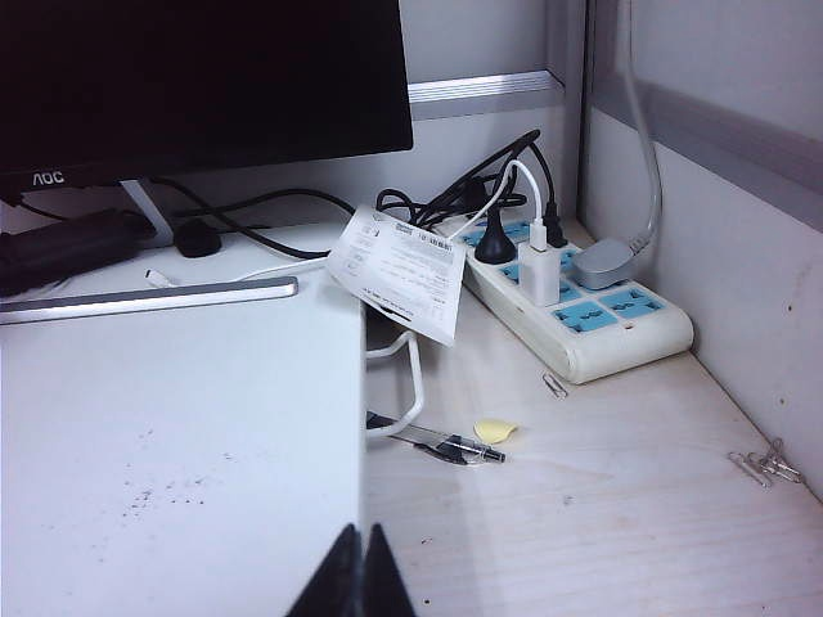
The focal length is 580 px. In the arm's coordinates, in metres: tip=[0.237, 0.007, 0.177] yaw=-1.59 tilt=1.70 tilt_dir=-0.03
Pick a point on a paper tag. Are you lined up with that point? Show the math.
Paper tag: at (400, 273)
Spot straight below the gripper: below the image
Error right in the image ≈ -0.023 m
Error up in the image ≈ 0.349 m
Image right, in the arm's axes = (cos(yaw), sin(yaw)) = (cos(-1.59), sin(-1.59)) = (-0.019, -1.000)
Image up, in the arm's axes = (-sin(yaw), cos(yaw)) = (1.000, -0.019)
Move = error right × image right + error up × image up = -0.023 × (-0.019, -1.000) + 0.349 × (1.000, -0.019) = (0.349, 0.016) m
Target = tip + move = (0.237, 0.007) + (0.349, 0.016) = (0.586, 0.023) m
Distance to move = √(0.349² + 0.016²) = 0.349 m
Lined up (within 0.02 m)? 0.349 ≥ 0.02, so no
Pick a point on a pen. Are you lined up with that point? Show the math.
Pen: at (444, 446)
Spot straight below the gripper: below the image
Error right in the image ≈ 0.004 m
Error up in the image ≈ 0.220 m
Image right, in the arm's axes = (cos(yaw), sin(yaw)) = (cos(-1.59), sin(-1.59)) = (-0.019, -1.000)
Image up, in the arm's axes = (-sin(yaw), cos(yaw)) = (1.000, -0.019)
Move = error right × image right + error up × image up = 0.004 × (-0.019, -1.000) + 0.220 × (1.000, -0.019) = (0.220, -0.008) m
Target = tip + move = (0.237, 0.007) + (0.220, -0.008) = (0.457, -0.001) m
Distance to move = √(0.220² + (-0.008)²) = 0.220 m
Lined up (within 0.02 m)? 0.220 ≥ 0.02, so no
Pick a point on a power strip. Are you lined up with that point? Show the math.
Power strip: at (579, 302)
Spot straight below the gripper: below the image
Error right in the image ≈ 0.108 m
Error up in the image ≈ 0.324 m
Image right, in the arm's axes = (cos(yaw), sin(yaw)) = (cos(-1.59), sin(-1.59)) = (-0.019, -1.000)
Image up, in the arm's axes = (-sin(yaw), cos(yaw)) = (1.000, -0.019)
Move = error right × image right + error up × image up = 0.108 × (-0.019, -1.000) + 0.324 × (1.000, -0.019) = (0.322, -0.114) m
Target = tip + move = (0.237, 0.007) + (0.322, -0.114) = (0.559, -0.107) m
Distance to move = √(0.322² + (-0.114)²) = 0.342 m
Lined up (within 0.02 m)? 0.342 ≥ 0.02, so no
